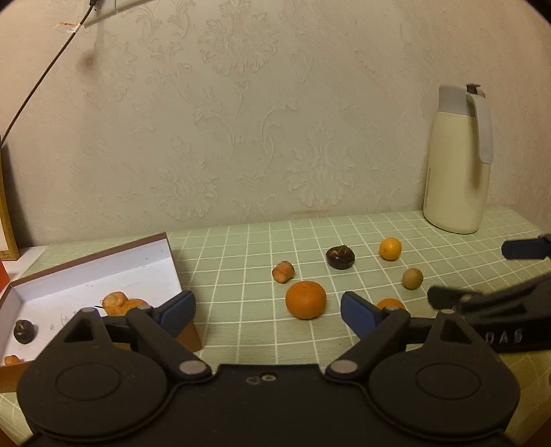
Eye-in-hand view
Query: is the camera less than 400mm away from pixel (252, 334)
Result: Yes.
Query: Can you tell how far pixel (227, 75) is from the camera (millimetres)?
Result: Approximately 387mm.
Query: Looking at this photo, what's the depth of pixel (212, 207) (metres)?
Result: Approximately 0.50m.
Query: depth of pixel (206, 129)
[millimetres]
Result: Approximately 430mm.
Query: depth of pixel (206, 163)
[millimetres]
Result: Approximately 459mm.
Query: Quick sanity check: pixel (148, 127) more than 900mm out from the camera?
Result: No.
